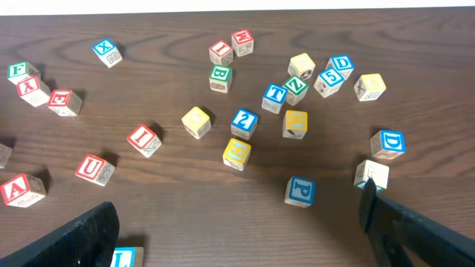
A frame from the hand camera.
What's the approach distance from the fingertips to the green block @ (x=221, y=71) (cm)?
~31.4 cm
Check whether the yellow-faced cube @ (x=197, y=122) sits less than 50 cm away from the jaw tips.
Yes
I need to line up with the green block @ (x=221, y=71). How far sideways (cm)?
Left by 2.4 cm
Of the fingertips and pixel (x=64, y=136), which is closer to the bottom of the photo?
The fingertips
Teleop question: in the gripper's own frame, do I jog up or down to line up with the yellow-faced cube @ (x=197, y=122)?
Down
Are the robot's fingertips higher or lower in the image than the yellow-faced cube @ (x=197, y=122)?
Lower
